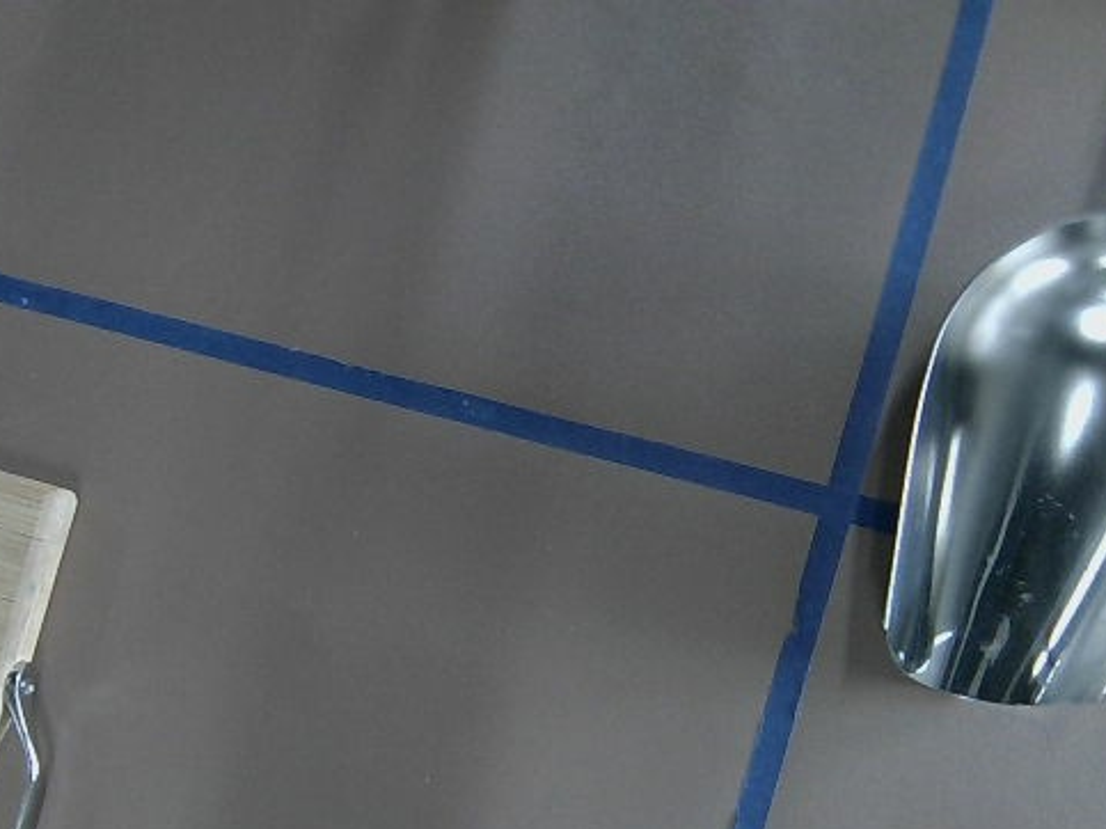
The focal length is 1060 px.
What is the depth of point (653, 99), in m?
0.356
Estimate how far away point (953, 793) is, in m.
0.339
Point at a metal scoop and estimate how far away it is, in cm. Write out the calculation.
Position in the image: (1013, 589)
Edges: (1010, 253), (1010, 701)
Span in the image = 701 - 253 = 448 px
True span ~ 13.6 cm
Distance from the camera = focal length * true span / span in the image = 1060 * 13.6 / 448 = 32.2 cm
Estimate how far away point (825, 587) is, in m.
0.345
